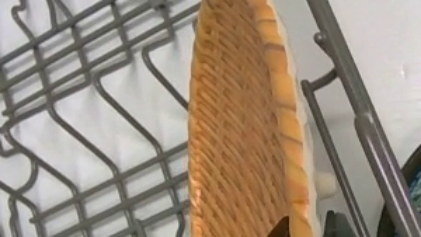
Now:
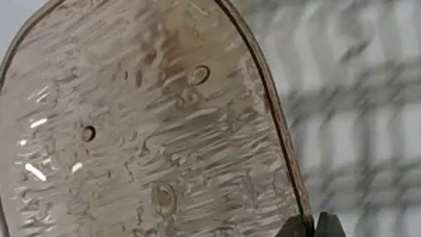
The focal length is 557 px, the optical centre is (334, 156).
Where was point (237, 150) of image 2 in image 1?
out of view
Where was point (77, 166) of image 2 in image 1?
out of view
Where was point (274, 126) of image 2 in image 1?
moved
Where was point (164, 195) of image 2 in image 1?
out of view
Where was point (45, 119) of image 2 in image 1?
out of view
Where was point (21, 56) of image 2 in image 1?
out of view
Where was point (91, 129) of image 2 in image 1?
out of view
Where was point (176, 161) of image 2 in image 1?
out of view
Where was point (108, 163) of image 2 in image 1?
out of view
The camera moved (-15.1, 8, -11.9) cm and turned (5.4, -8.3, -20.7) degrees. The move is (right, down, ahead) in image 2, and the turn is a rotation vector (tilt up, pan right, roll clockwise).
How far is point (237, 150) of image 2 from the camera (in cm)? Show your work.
In image 1: out of view, so can't triangulate
Depth by eye ≈ 15.3 cm
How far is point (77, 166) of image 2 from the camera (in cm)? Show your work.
In image 1: out of view, so can't triangulate
Depth by eye ≈ 18.2 cm
